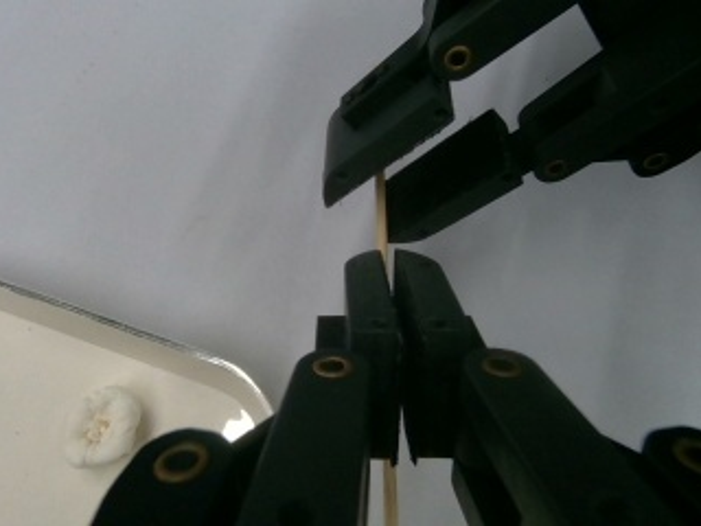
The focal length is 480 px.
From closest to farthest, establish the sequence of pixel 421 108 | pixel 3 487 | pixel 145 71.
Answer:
1. pixel 421 108
2. pixel 3 487
3. pixel 145 71

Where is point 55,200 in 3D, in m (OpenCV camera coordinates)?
(-0.112, -0.024, 0.177)

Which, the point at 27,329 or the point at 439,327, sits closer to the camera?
the point at 439,327

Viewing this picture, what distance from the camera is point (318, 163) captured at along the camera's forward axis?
0.599 ft

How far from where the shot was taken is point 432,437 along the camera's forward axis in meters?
0.08

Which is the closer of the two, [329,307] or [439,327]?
[439,327]

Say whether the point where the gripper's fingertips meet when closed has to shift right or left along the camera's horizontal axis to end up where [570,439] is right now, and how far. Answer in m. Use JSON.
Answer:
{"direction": "right", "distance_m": 0.019}

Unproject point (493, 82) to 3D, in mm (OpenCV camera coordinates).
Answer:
(58, -73, 193)

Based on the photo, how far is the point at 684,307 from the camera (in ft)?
0.53

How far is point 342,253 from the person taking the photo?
0.558 ft

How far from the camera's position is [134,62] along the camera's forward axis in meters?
0.20

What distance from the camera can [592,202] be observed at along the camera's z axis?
6.90 inches

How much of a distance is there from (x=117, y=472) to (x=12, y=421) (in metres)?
0.04

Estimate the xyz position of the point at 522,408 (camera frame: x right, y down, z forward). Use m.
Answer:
(0.022, 0.019, 0.061)

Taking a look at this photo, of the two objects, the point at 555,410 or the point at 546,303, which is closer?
the point at 555,410

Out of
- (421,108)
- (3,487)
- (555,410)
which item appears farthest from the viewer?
(3,487)

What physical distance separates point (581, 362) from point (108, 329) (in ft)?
0.50

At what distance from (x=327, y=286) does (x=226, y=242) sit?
40 mm

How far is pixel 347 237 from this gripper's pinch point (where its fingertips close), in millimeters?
61

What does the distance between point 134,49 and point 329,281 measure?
135 mm

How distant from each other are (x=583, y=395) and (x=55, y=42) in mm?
251

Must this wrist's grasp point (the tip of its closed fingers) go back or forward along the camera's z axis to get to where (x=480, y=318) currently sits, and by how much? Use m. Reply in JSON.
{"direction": "forward", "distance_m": 0.048}

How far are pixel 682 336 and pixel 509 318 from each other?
57 mm

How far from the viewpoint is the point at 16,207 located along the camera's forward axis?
177 mm

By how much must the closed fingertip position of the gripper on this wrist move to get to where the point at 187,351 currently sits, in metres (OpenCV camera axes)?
(-0.055, 0.019, 0.026)

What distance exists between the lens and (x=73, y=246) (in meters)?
0.17

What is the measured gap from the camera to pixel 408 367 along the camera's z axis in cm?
8.2
